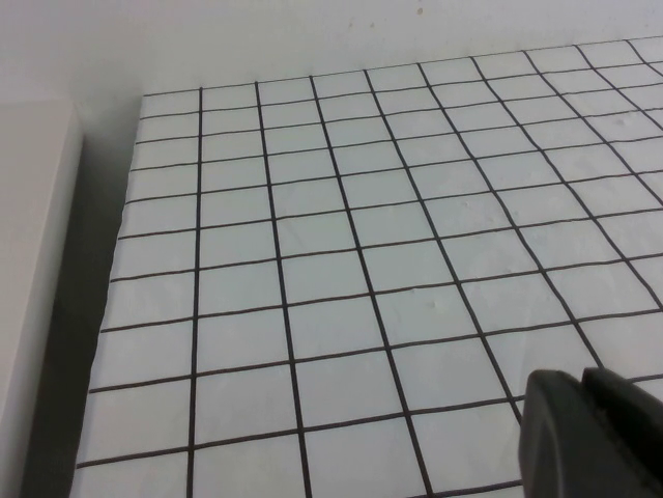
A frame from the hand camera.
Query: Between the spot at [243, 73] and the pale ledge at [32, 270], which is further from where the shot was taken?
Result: the spot at [243, 73]
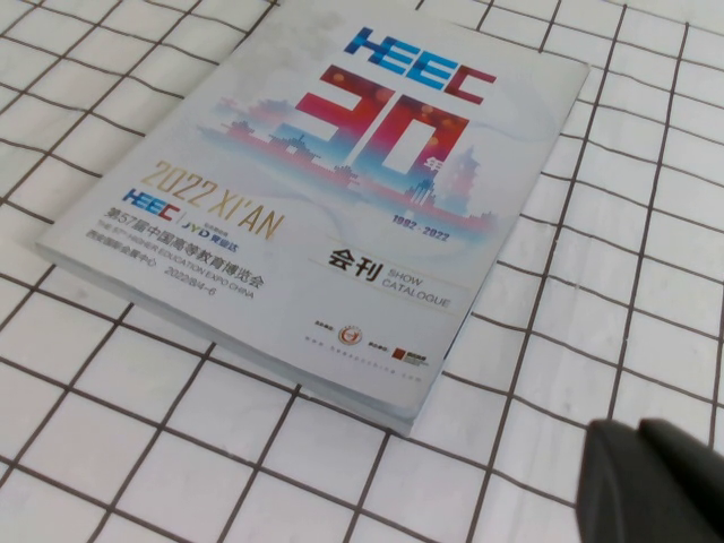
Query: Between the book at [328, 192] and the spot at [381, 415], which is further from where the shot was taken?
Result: the book at [328, 192]
